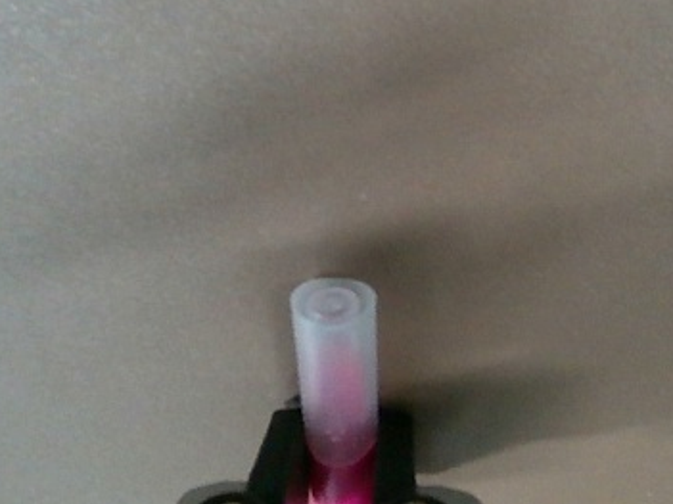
which is nearer, the pink marker at (338, 380) or point (248, 382)
A. point (248, 382)
B. the pink marker at (338, 380)
Answer: B
which is nearer, point (206, 422) or point (643, 87)
A. point (206, 422)
B. point (643, 87)
Answer: B
which is nearer, point (119, 45) or point (380, 382)
A. point (119, 45)
B. point (380, 382)
Answer: A
More than 30 centimetres between the camera and point (395, 435)?
A. Yes
B. No
Answer: B
So how far away from us is point (432, 274) in this picture?
A. 9.9 centimetres
B. 13.9 centimetres
Answer: B
I want to know how far point (643, 87) is from the pink marker at (338, 380).
A. 15.7 centimetres
B. 7.3 centimetres
C. 33.9 centimetres
D. 73.0 centimetres
Answer: B
